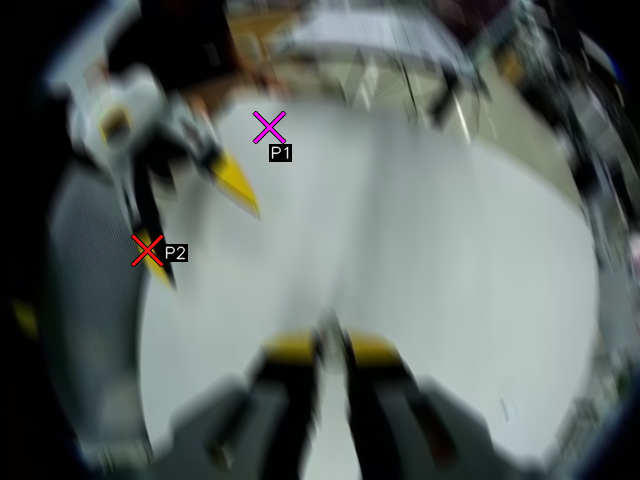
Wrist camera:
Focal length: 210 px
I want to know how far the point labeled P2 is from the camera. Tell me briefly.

About 13.9 cm.

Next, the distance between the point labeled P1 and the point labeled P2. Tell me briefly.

Just about 25.1 cm.

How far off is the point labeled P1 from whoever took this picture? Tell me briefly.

Looks like 28.8 cm.

